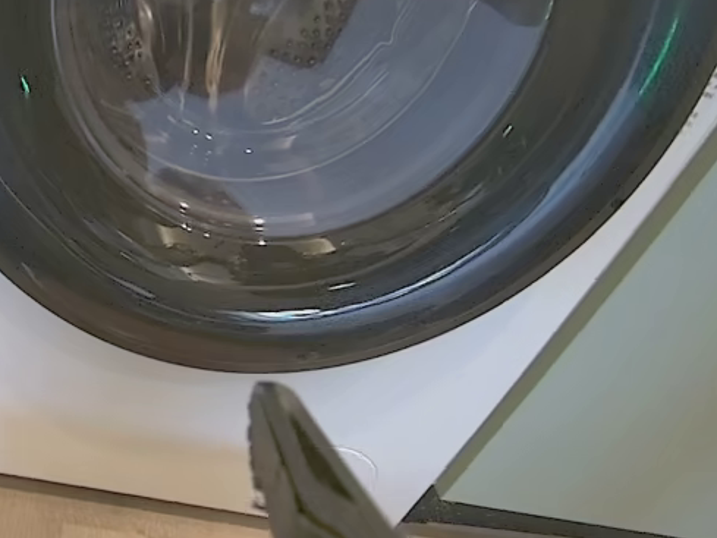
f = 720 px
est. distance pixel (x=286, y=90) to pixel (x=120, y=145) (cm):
11.5
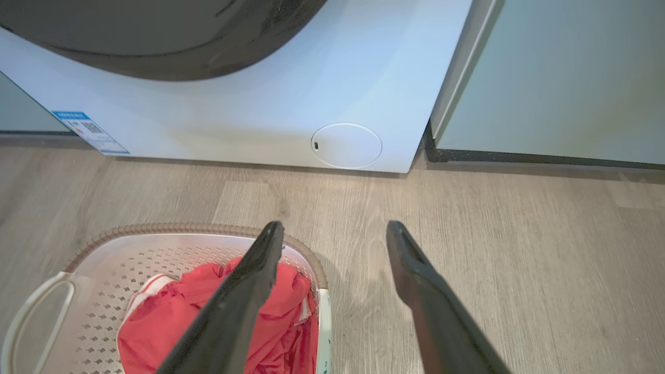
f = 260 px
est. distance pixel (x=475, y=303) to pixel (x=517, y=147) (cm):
24.4
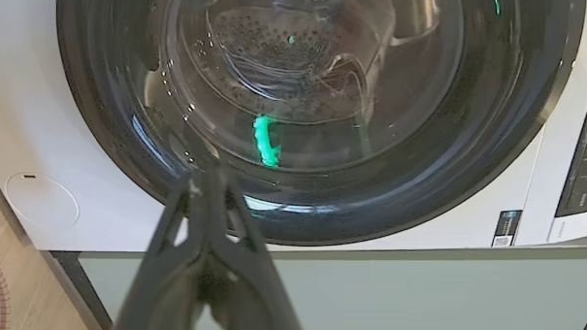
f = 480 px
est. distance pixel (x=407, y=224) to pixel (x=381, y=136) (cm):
10.7
